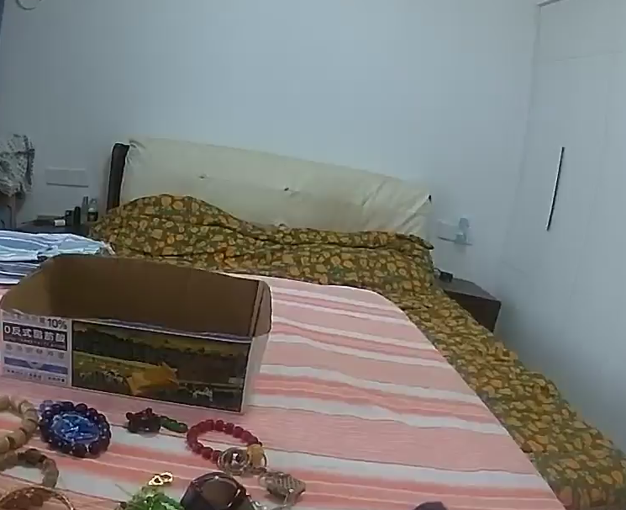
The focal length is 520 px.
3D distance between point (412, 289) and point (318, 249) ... 50.0 centimetres
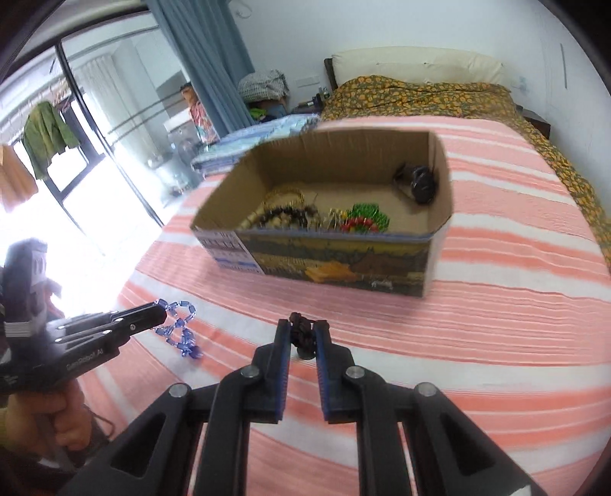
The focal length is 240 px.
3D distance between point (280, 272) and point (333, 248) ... 9.4 centimetres
